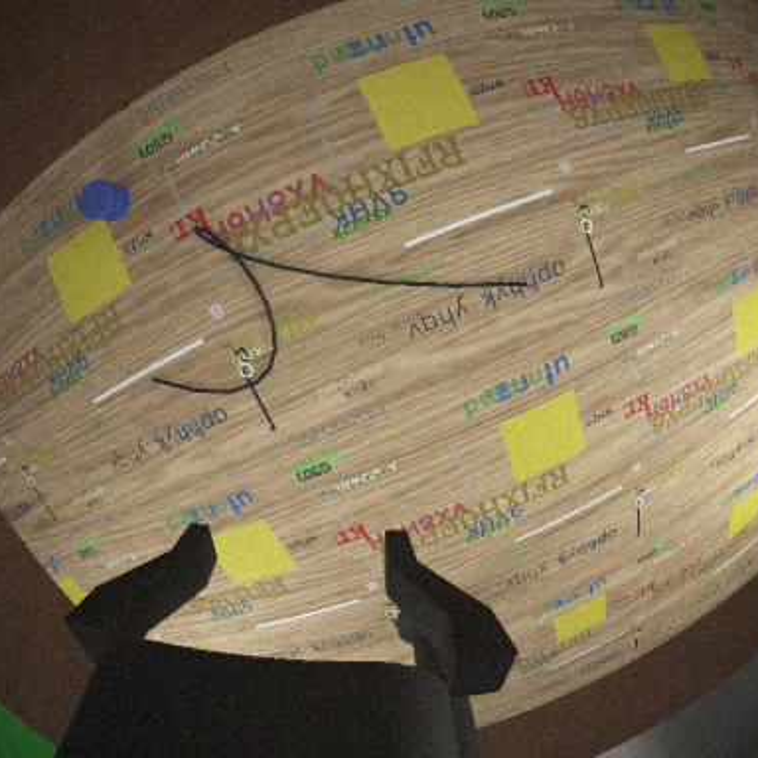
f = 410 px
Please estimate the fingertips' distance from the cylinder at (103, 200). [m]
0.342 metres
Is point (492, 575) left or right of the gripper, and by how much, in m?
right 0.192 metres
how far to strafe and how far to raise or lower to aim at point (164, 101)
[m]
left 0.166 metres; up 0.257 metres
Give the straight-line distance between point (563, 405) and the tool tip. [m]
0.362 metres
